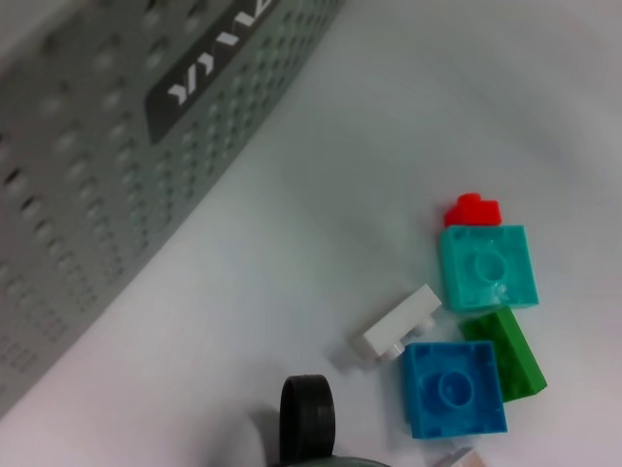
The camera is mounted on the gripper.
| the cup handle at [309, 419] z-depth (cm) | 16 |
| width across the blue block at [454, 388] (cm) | 3 |
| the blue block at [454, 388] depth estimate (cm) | 21 |
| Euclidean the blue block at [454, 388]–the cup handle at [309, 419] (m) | 0.07 |
